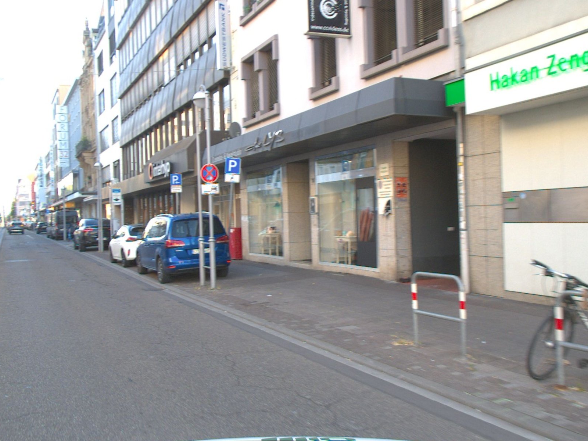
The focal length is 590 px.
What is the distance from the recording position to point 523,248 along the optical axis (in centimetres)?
996

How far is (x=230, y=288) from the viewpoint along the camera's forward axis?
13.1 meters

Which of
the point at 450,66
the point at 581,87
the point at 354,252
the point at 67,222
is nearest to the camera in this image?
the point at 581,87

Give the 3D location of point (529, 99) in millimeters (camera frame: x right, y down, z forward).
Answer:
(3580, -1756, 9106)

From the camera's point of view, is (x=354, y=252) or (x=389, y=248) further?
(x=354, y=252)

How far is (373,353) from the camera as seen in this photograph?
268 inches

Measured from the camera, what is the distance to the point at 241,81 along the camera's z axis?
2133 cm

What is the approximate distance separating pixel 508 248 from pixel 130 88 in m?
34.2

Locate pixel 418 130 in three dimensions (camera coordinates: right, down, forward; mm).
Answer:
(2536, -1757, 12222)

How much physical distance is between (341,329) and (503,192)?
162 inches

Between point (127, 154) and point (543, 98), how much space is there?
120 feet

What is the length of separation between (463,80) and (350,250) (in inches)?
279

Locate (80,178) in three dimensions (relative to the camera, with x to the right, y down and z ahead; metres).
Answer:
(-24.35, -4.55, 66.89)

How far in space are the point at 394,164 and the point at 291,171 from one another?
5.44 meters

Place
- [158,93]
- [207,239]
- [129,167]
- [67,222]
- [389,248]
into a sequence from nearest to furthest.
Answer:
[389,248]
[207,239]
[158,93]
[129,167]
[67,222]

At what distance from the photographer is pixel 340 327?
8354 mm

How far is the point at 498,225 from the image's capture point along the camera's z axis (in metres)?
10.4

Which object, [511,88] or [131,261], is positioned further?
[131,261]

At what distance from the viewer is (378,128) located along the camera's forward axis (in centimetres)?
1326

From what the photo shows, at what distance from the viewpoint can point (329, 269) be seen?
605 inches

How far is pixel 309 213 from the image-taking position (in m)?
18.2

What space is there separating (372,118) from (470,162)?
6.43 feet

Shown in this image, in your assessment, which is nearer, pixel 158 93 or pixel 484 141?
pixel 484 141
